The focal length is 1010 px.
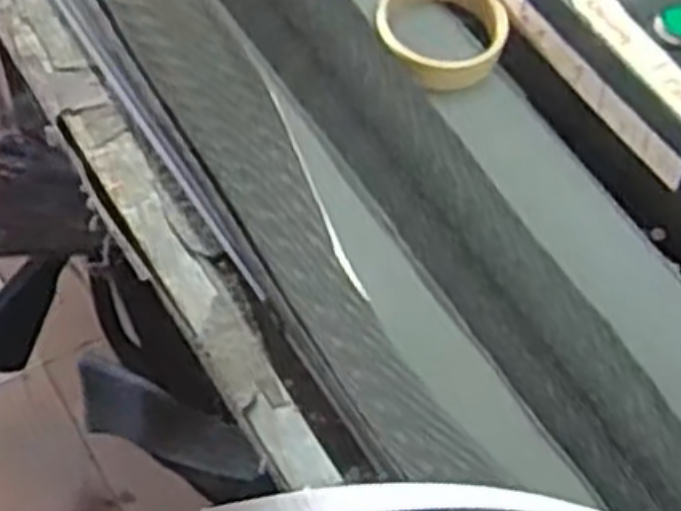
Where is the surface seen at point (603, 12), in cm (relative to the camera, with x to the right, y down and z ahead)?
(16.3, -15.1, 68.0)

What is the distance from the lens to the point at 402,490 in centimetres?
53.8

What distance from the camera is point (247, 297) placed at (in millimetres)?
632

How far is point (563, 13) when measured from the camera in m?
0.69

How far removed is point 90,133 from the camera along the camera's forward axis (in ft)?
2.27

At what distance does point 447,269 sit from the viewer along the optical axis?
0.63m

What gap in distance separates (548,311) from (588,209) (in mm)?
84

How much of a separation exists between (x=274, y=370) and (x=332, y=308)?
5.7 cm

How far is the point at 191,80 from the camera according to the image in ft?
2.18

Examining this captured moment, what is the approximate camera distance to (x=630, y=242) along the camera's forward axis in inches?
25.95

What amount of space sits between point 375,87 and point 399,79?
0.02m

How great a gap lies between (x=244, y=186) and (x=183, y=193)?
58 millimetres

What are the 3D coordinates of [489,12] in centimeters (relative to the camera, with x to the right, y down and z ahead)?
(10.0, -16.6, 73.8)

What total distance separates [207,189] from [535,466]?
0.26 meters

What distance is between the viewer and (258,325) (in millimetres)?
622

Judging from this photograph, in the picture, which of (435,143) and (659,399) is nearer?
(659,399)

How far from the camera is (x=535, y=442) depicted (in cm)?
58.5

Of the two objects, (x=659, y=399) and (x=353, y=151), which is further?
(x=353, y=151)

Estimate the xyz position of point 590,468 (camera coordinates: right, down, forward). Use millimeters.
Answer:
(138, 120, 571)

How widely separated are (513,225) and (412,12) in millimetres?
203
